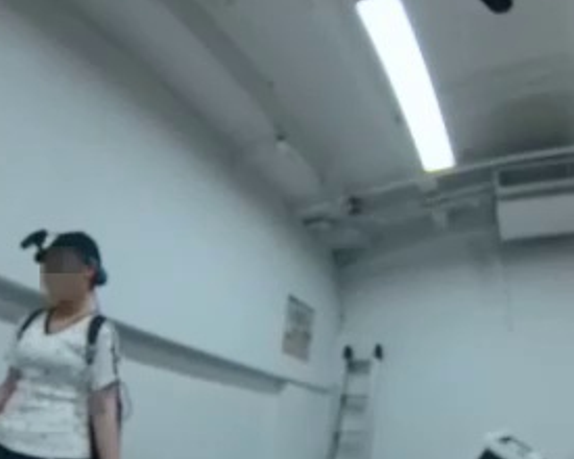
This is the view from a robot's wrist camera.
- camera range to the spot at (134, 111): 203 cm
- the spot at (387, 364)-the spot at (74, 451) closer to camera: the spot at (74, 451)
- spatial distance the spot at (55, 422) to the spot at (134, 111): 182 cm
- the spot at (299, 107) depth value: 258 cm
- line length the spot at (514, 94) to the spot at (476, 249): 155 cm
